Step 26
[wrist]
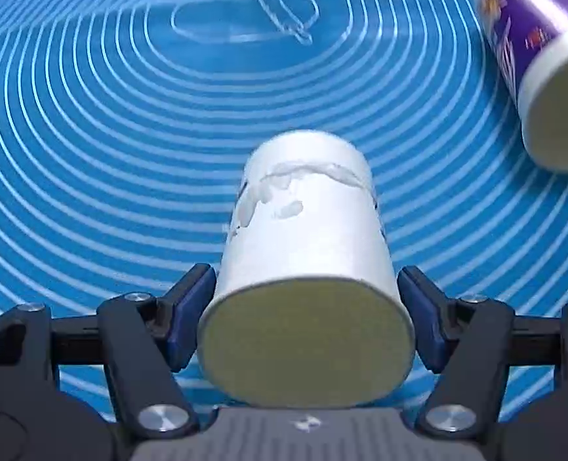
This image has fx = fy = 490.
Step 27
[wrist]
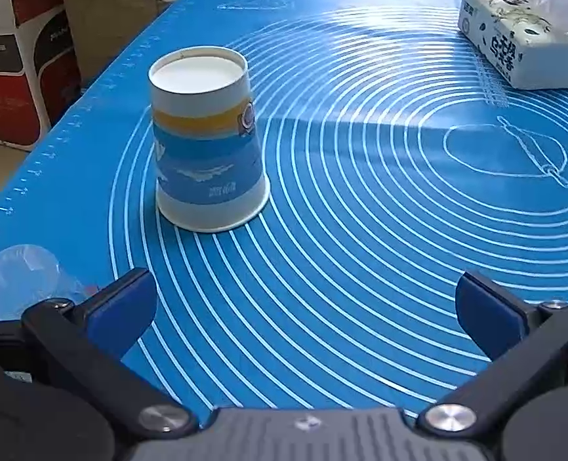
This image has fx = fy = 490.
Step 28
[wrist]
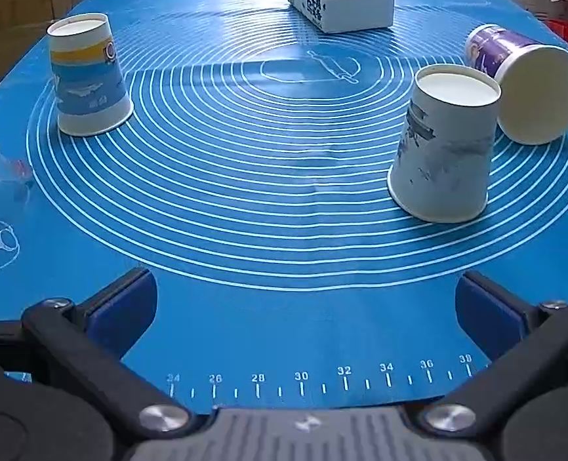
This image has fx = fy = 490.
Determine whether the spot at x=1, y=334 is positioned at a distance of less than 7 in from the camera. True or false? True.
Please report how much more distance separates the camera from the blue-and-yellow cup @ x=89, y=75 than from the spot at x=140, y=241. 2.3 in.
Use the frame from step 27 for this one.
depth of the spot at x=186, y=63 9.3 in.
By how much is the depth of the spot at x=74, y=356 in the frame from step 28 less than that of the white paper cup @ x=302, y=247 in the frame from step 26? 1.4 in.
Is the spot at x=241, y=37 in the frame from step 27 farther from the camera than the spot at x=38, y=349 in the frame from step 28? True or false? True.
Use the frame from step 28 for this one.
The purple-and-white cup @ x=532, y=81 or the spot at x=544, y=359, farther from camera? The purple-and-white cup @ x=532, y=81.
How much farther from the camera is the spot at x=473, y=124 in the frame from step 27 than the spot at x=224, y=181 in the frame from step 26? 4.7 in.
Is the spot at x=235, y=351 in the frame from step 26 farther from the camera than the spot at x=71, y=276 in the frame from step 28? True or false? False.
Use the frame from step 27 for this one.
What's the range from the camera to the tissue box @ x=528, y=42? 13.3 in.
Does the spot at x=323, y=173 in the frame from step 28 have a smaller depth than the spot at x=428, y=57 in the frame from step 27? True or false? True.
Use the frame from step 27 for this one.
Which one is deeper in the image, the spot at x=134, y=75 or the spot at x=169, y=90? The spot at x=134, y=75.
